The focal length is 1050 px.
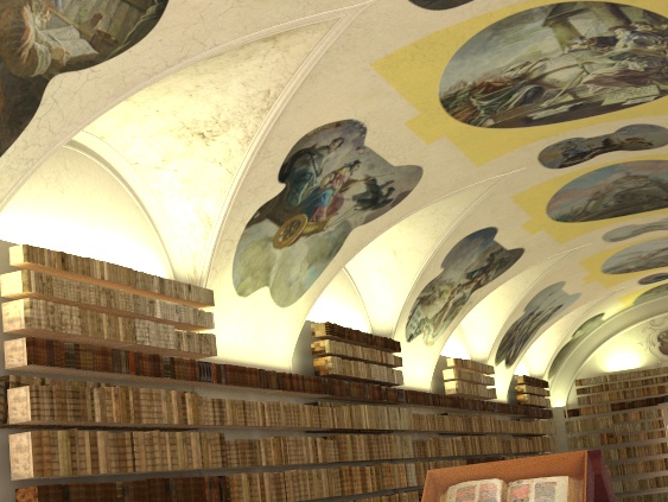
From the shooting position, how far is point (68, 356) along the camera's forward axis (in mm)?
11423

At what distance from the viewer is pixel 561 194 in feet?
70.8

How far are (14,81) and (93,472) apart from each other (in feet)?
13.6

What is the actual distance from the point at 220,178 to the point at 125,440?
3.94 meters

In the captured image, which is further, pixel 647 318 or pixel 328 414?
pixel 647 318

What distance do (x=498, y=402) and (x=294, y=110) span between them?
55.5 feet

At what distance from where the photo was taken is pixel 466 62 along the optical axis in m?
14.4

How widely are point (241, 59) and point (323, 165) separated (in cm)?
311

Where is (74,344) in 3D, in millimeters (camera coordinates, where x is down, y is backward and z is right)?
(1019, -11563, -2789)

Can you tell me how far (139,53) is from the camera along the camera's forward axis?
11.2 metres

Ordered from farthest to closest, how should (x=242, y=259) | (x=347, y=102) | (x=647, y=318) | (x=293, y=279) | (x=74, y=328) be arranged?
(x=647, y=318) > (x=293, y=279) > (x=242, y=259) > (x=347, y=102) > (x=74, y=328)

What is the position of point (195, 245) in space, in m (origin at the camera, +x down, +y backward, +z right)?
(-0.07, -14.84, -1.91)

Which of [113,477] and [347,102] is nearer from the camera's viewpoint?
[113,477]

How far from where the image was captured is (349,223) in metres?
17.5

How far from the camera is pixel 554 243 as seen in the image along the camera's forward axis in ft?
82.7

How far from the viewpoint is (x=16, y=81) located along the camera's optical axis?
1034cm

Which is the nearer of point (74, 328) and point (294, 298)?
point (74, 328)

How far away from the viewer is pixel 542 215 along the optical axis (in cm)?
2263

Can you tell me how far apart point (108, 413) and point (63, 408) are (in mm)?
799

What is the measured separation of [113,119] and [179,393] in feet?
11.4

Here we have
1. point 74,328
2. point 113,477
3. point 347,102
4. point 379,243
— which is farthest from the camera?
point 379,243

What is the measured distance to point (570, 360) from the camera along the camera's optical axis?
3791 centimetres

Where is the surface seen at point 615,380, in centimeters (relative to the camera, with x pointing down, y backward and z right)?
(456, -3636, 993)
